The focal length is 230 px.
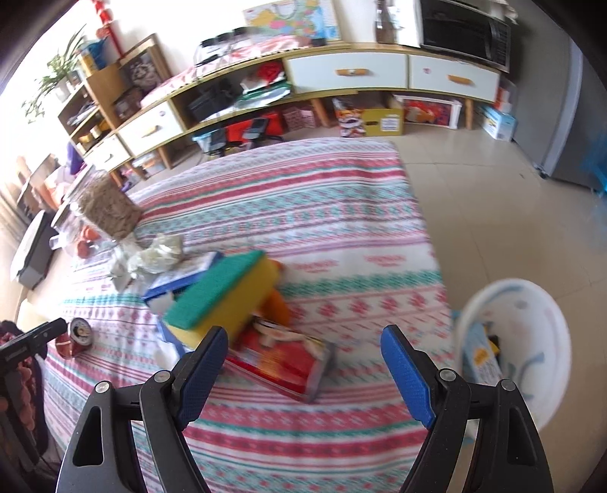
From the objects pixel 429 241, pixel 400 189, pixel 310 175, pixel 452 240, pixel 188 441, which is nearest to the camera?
pixel 188 441

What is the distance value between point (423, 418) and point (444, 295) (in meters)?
0.169

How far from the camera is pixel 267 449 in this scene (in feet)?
0.500

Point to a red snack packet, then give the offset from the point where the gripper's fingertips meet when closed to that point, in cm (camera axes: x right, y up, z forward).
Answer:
[285, 360], offset (-1.4, -2.5, 1.6)

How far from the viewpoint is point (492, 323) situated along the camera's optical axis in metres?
0.271

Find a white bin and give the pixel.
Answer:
(531,341)

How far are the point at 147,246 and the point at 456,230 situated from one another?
74.3cm

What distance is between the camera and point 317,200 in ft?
0.906

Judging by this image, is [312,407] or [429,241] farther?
[429,241]

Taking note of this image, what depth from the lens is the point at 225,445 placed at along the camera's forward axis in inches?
6.23

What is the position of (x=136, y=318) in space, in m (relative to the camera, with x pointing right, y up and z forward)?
(-0.225, -0.068, 0.248)

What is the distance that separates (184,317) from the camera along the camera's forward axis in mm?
135

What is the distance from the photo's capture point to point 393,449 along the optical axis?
0.138 m

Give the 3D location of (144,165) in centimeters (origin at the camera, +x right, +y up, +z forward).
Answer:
(-93.2, 59.2, 102.6)

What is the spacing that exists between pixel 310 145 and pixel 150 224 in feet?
0.965

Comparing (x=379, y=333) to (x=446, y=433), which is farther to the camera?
(x=379, y=333)

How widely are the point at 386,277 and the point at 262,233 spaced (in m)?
0.147

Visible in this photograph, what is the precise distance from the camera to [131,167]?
1.017 metres

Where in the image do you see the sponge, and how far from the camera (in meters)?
(224,296), 0.146 meters

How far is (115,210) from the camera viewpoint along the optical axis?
29.6cm
